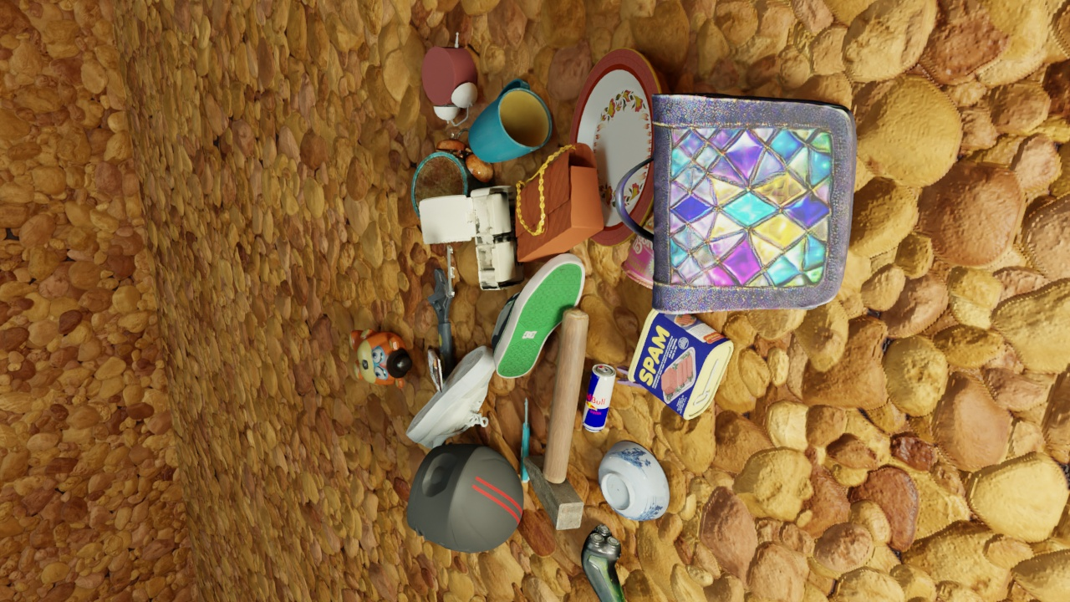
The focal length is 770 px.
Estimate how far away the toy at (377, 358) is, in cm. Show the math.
Edge pixels: (355, 362), (412, 361)
Real size ≈ 10.8 cm
Apparent size = √((412 − 355)² + (362 − 361)²) = 57 px
Distance from the camera = focal length × real size ÷ apparent size = 770 × 10.8 ÷ 57 = 145.9 cm
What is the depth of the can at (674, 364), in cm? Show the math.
Edge pixels: (697, 318), (661, 401)
Real size ≈ 10.8 cm
Apparent size = √((697 − 661)² + (401 − 318)²) = 90 px
Distance from the camera = focal length × real size ÷ apparent size = 770 × 10.8 ÷ 90 = 92.4 cm
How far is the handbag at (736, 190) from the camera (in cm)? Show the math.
Edge pixels: (615, 204), (853, 204)
Real size ≈ 22.9 cm
Apparent size = 853 − 615 = 238 px
Distance from the camera = focal length × real size ÷ apparent size = 770 × 22.9 ÷ 238 = 74.1 cm
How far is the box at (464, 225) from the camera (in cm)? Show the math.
Edge pixels: (422, 238), (515, 238)
Real size ≈ 12.8 cm
Apparent size = 515 − 422 = 93 px
Distance from the camera = focal length × real size ÷ apparent size = 770 × 12.8 ÷ 93 = 106.0 cm
